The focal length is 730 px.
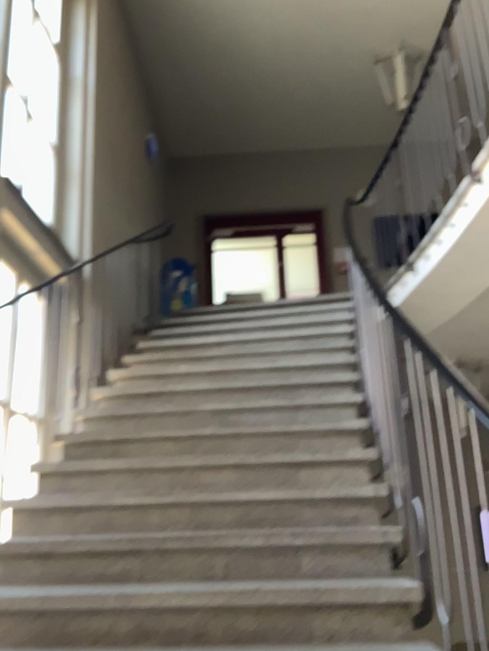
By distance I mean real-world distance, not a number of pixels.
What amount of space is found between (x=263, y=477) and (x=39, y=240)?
2198 millimetres

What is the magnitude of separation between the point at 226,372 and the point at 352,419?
1094 millimetres

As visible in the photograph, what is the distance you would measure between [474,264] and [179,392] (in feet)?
6.64

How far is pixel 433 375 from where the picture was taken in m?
2.09

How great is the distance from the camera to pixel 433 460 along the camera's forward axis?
2.11 metres

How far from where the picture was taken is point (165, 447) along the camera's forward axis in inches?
142

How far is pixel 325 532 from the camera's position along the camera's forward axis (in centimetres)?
283

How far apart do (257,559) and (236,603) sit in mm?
448

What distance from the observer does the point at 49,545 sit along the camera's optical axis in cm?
292

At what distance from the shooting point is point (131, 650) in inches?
91.2

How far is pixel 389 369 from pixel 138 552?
1189 mm

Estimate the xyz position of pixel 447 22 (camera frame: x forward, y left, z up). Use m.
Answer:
(4.13, -1.16, 1.73)

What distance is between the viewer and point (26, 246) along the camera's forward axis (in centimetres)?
446

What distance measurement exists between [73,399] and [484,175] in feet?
8.45

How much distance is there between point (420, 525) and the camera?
226 centimetres

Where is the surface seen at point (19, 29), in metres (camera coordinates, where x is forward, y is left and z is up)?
(4.31, 1.37, 1.80)

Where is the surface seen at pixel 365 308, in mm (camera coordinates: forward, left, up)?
(2969, -486, 71)

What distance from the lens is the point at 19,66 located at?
432cm
